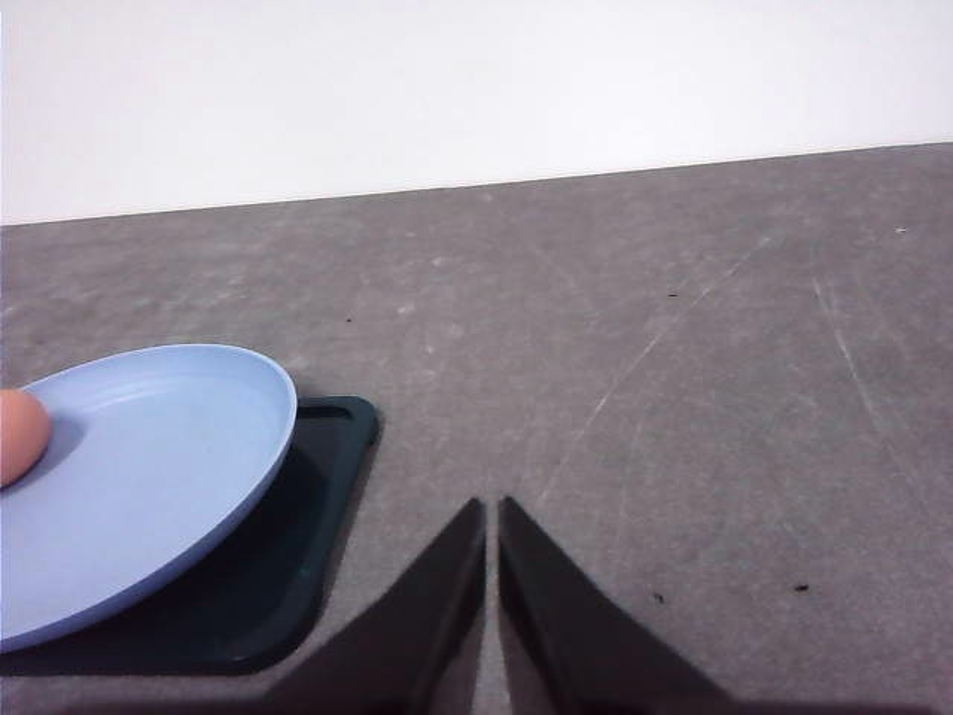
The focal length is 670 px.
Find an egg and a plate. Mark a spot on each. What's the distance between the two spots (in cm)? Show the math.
Egg: pixel (24, 420), depth ≈ 33.4 cm
Plate: pixel (170, 440), depth ≈ 35.0 cm
Gap across the image ≈ 6.6 cm
Depth gap = 35.0 - 33.4 = 1.6 cm
Straight-line distance = sqrt(gap across the image^2 + depth gap^2) = sqrt(6.6^2 + 1.6^2) = 6.8 cm
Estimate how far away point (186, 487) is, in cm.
31.8
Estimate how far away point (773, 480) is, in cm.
29.9
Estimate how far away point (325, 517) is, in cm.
29.7
